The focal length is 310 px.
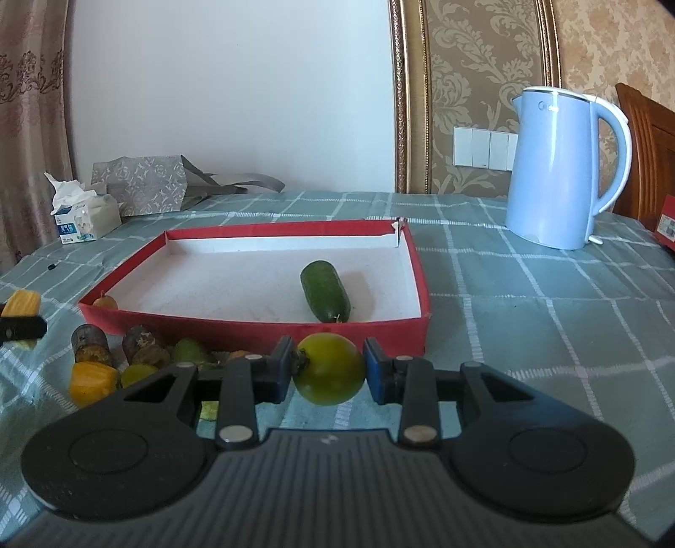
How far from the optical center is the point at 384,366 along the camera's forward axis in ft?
0.32

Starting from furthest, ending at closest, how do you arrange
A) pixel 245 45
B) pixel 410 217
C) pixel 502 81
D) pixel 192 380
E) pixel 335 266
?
pixel 245 45 → pixel 502 81 → pixel 410 217 → pixel 335 266 → pixel 192 380

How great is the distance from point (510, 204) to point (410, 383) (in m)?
0.46

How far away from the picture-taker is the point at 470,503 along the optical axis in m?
0.04

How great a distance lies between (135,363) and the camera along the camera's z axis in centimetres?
18.1

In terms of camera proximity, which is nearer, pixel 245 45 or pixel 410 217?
pixel 410 217

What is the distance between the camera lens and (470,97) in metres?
0.57

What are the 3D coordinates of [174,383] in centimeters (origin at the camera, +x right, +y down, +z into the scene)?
(-4.2, 3.2, 7.4)

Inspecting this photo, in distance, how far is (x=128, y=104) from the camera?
81.6cm

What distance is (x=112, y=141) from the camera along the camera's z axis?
0.89 m

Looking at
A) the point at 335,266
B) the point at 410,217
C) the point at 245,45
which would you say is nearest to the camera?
the point at 335,266

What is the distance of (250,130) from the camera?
796mm

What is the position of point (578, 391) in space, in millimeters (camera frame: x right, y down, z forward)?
(180, 89, 158)

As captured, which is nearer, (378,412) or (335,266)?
(378,412)

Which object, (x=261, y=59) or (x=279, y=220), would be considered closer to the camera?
(x=279, y=220)

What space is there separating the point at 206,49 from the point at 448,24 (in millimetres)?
659

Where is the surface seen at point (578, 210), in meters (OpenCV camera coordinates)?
(0.361, -0.081, 0.342)

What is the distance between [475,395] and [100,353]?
0.25 metres

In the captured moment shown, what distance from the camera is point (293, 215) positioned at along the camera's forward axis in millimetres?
523

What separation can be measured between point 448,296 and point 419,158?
1.524ft

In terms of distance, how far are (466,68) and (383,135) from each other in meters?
0.28

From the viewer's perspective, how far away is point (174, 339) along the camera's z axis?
227mm

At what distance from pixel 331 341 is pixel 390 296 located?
170 mm
